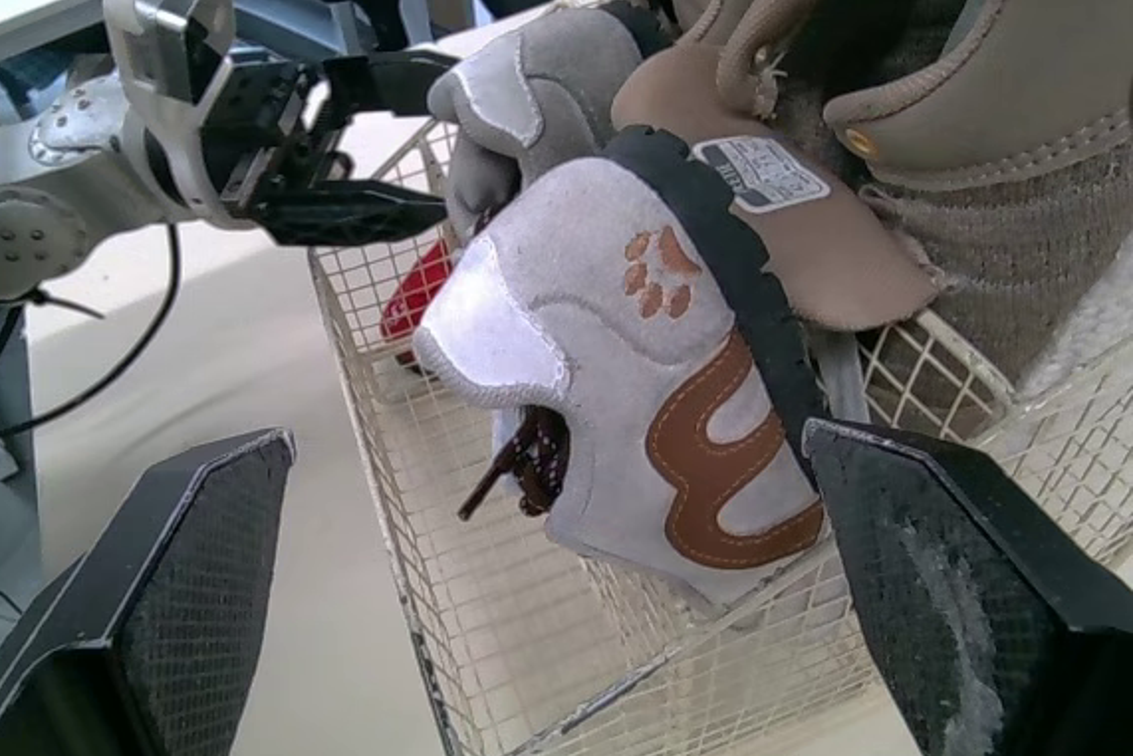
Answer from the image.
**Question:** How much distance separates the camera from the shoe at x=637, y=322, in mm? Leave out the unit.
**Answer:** 149

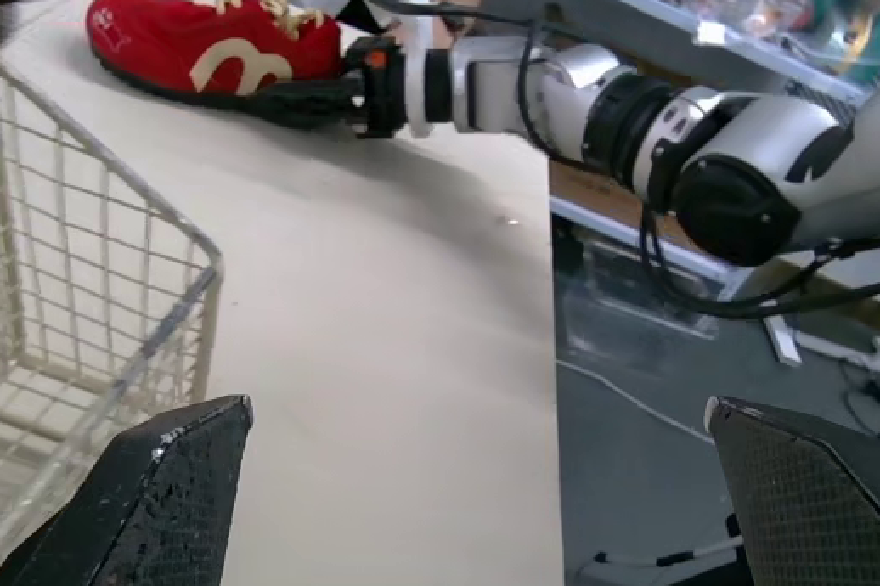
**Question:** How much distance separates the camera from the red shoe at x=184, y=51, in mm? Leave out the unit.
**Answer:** 433

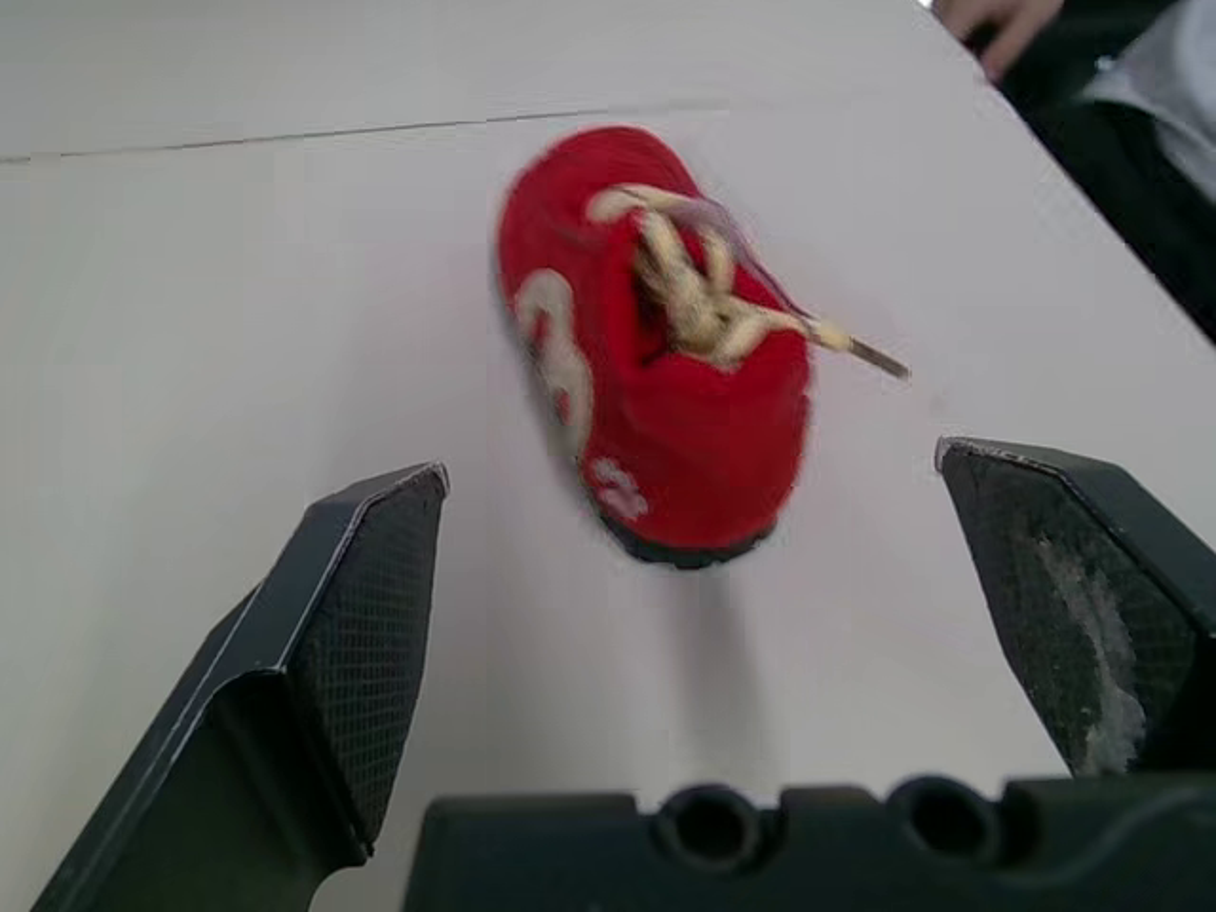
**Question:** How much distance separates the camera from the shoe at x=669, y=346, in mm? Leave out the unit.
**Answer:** 167

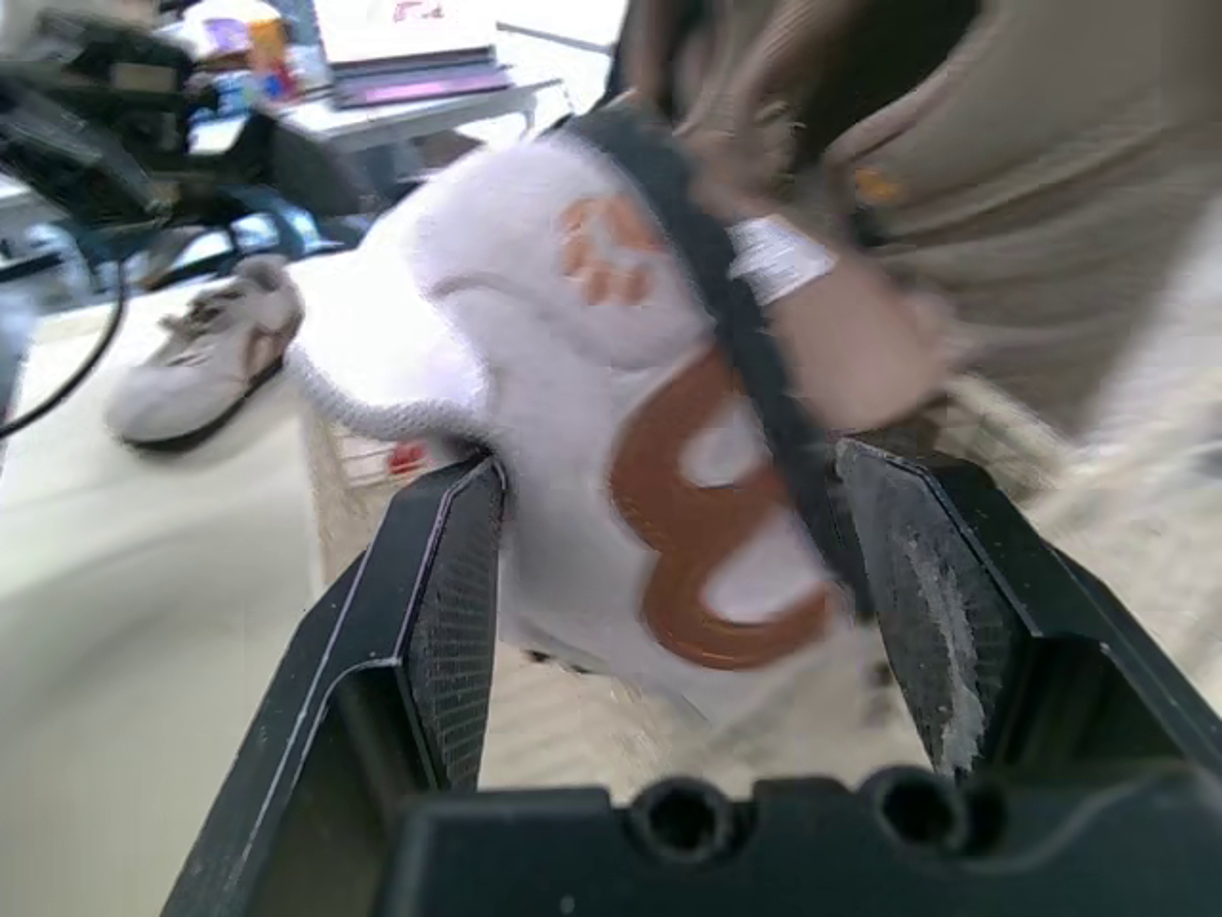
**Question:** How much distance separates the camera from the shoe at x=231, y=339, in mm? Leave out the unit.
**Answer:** 471

